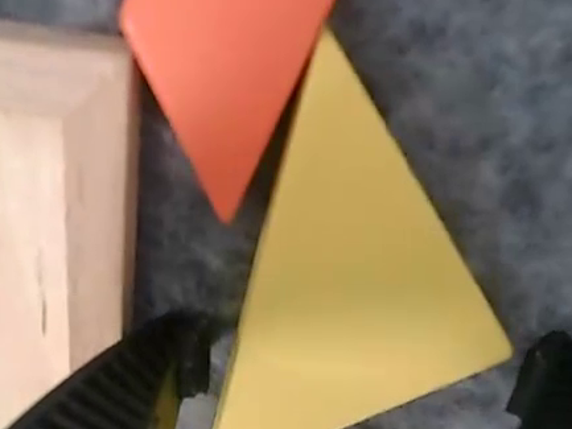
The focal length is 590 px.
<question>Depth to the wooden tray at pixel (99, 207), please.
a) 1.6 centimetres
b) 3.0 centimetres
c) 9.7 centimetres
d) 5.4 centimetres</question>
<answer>c</answer>
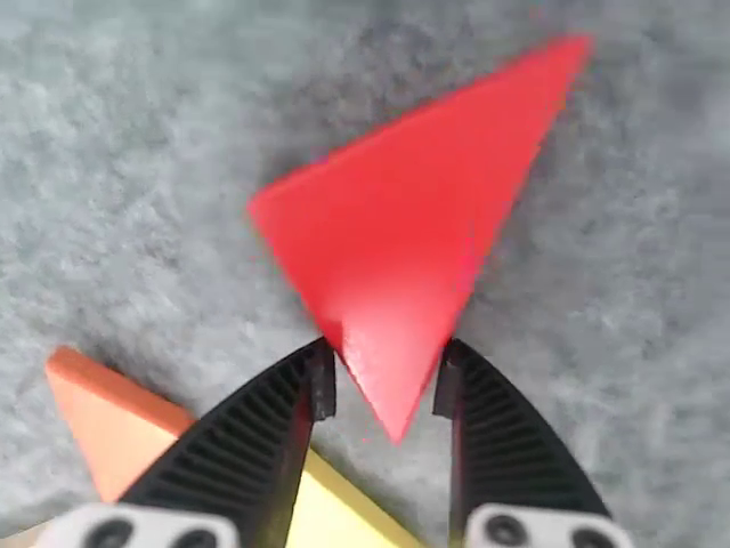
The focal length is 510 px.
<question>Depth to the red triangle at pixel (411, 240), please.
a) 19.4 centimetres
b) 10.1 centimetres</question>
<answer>b</answer>
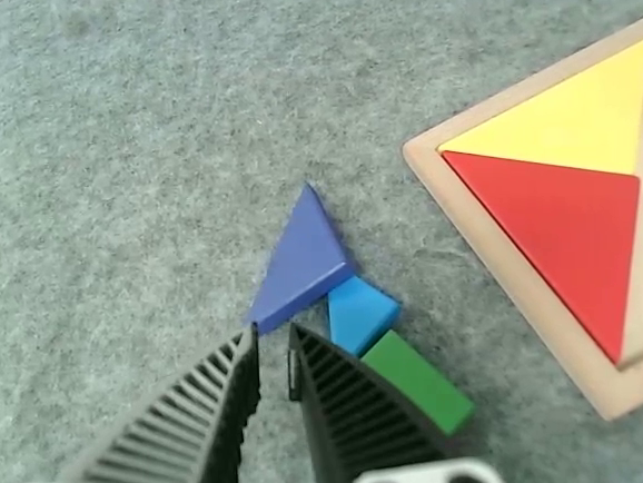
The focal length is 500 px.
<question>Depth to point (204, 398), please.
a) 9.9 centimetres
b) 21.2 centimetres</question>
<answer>a</answer>
